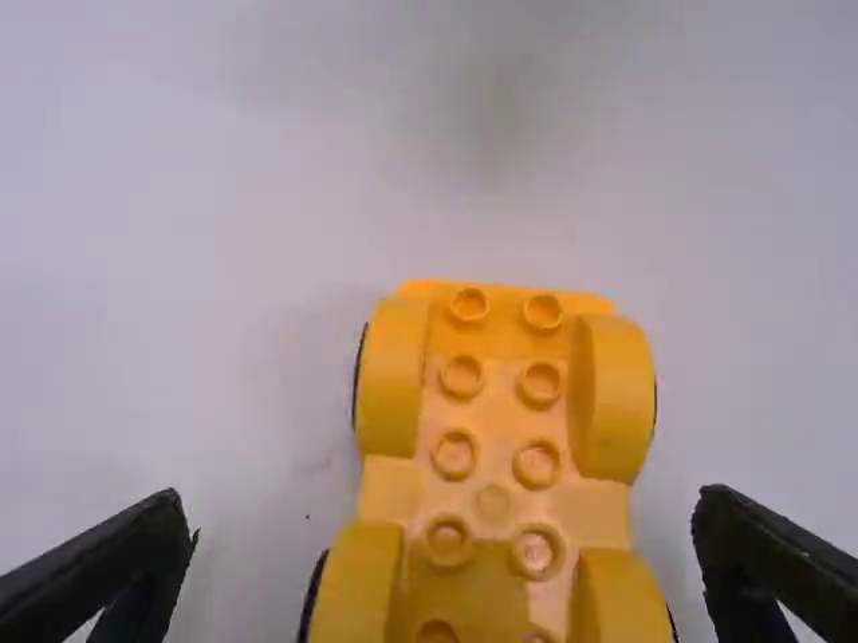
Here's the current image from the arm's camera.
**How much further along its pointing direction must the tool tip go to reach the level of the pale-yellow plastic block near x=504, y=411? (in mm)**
Ignoring sideways offset, the pale-yellow plastic block near x=504, y=411 is ahead of the fingertips along the approach axis by 17 mm.

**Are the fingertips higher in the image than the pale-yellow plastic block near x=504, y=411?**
No.

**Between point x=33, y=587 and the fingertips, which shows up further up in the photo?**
In the photo, the fingertips appear further up.

